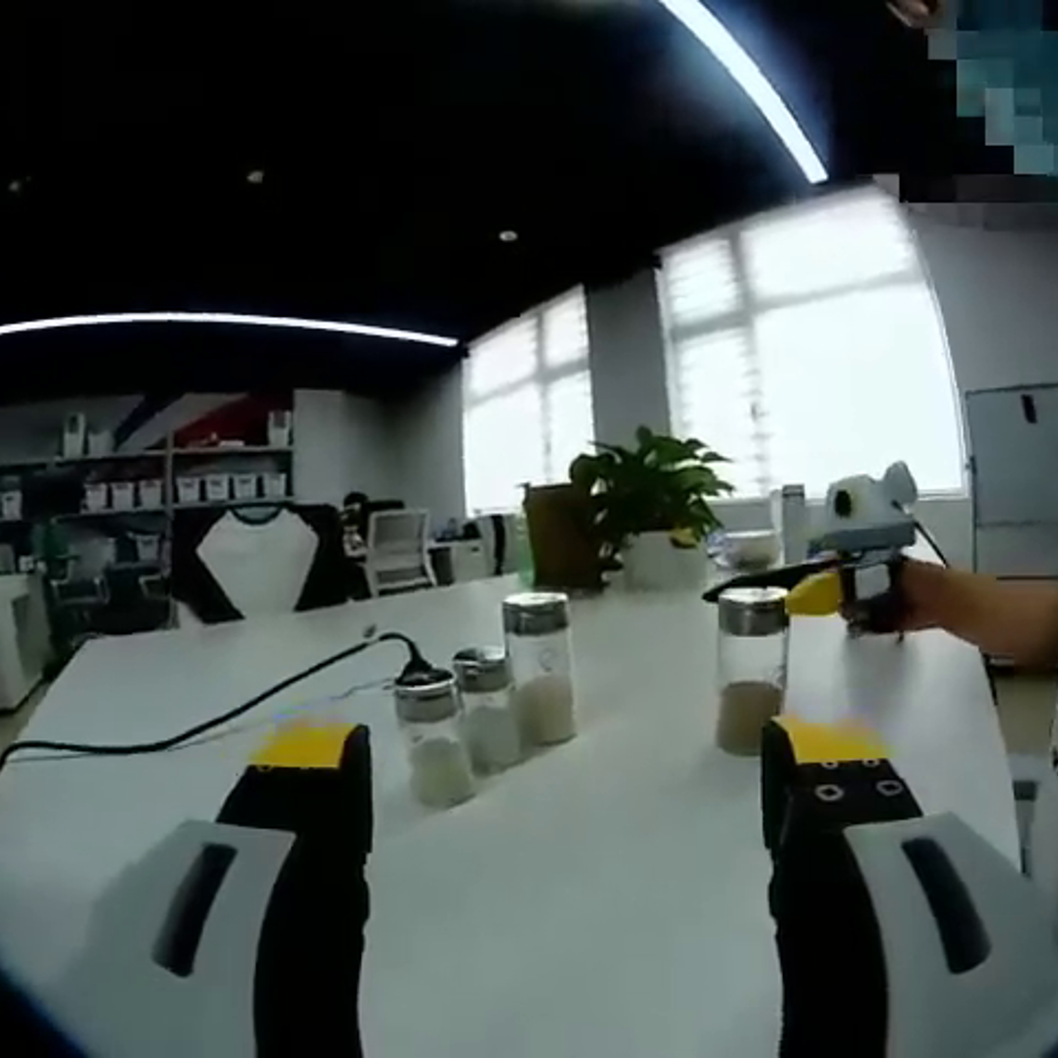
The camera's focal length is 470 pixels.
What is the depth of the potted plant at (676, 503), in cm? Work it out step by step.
Real size: about 32.9 cm
Opposite edges: (596, 531), (729, 485)
Size in pixels = sqrt((729 - 596)^2 + (531 - 485)^2) = 141 px
Depth = focal length * real size / size in pixels = 470 * 32.9 / 141 = 109.7 cm
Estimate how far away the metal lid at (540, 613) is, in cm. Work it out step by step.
Real size: about 5.1 cm
Opposite edges: (503, 613), (567, 613)
Size in pixels = 567 - 503 = 64 px
Depth = focal length * real size / size in pixels = 470 * 5.1 / 64 = 37.5 cm
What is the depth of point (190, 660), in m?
0.525
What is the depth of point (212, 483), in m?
3.667
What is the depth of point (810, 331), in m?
2.178
